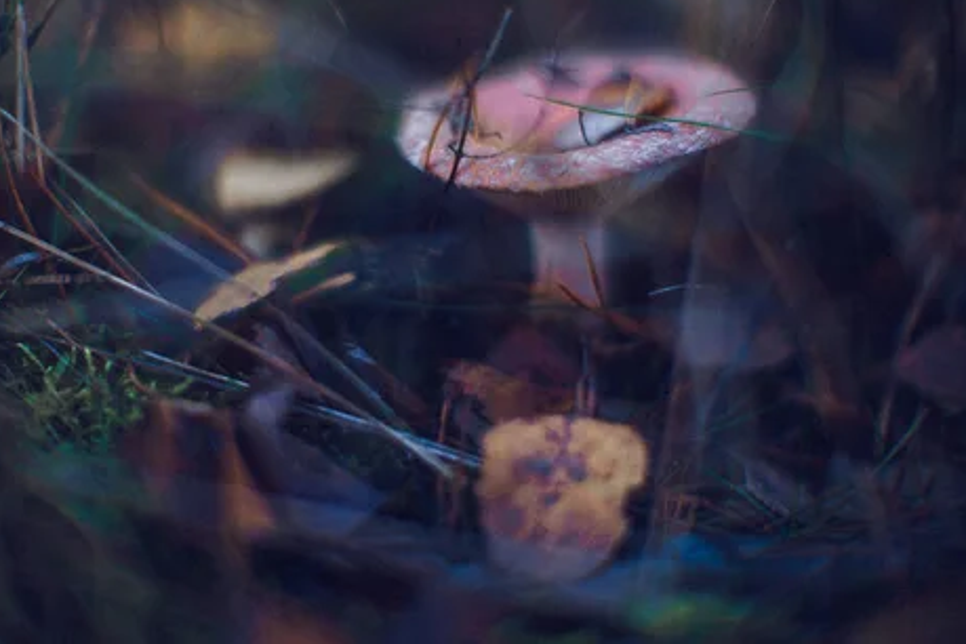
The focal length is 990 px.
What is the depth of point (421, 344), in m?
0.197
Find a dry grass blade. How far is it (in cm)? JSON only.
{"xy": [217, 331], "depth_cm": 18.9}
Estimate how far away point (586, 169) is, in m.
0.209
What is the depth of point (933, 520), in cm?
17.9
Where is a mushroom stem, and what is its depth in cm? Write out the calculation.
Pixel: (569, 257)
Endpoints: (556, 217), (584, 302)
Size in pixels = √((584 - 556)² + (302 - 217)²) = 89 px
Physical size ≈ 1.8 cm
Depth = focal length × physical size / size in pixels = 990 × 1.8 / 89 = 20.0 cm
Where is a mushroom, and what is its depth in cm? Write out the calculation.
Pixel: (573, 142)
Endpoints: (417, 167), (754, 104)
Size in pixels = √((754 - 417)² + (167 - 104)²) = 343 px
Physical size ≈ 7.3 cm
Depth = focal length × physical size / size in pixels = 990 × 7.3 / 343 = 21.1 cm
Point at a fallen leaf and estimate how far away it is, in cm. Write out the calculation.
Pixel: (558, 493)
Endpoints: (497, 565), (615, 426)
Size in pixels = √((615 - 497)² + (565 - 426)²) = 182 px
Physical size ≈ 3.3 cm
Depth = focal length × physical size / size in pixels = 990 × 3.3 / 182 = 18.0 cm
